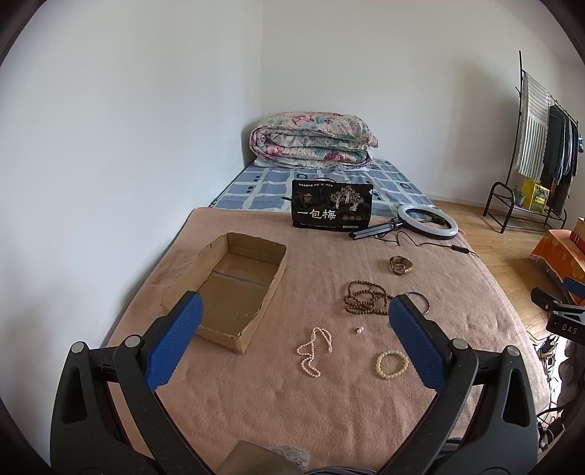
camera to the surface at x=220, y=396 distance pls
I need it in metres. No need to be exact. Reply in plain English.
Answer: 0.3 m or so.
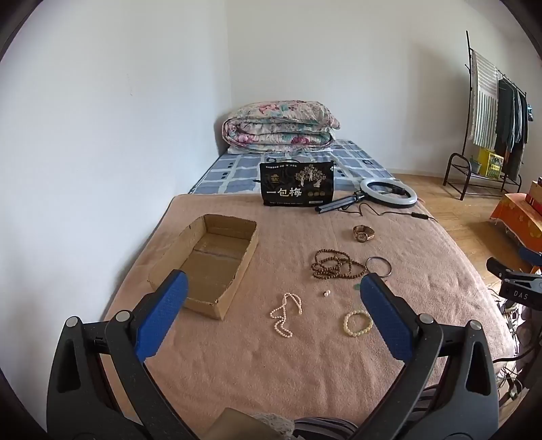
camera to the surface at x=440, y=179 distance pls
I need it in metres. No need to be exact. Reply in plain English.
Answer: 1.7 m or so.
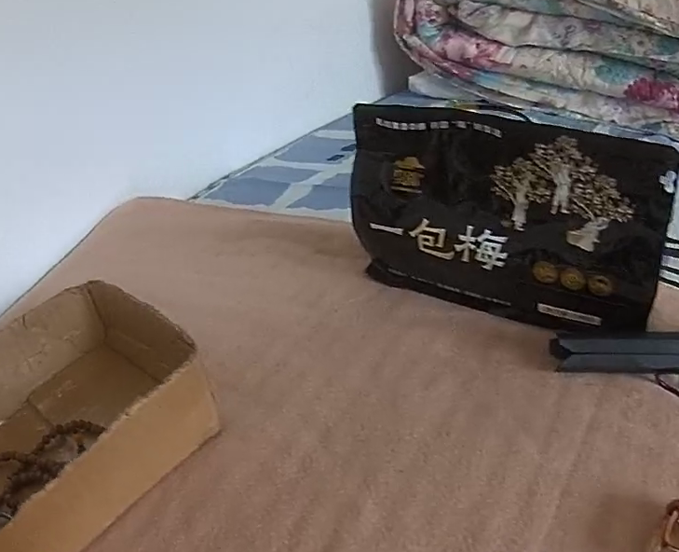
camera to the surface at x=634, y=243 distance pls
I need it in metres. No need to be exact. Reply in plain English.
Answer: 0.3 m or so.
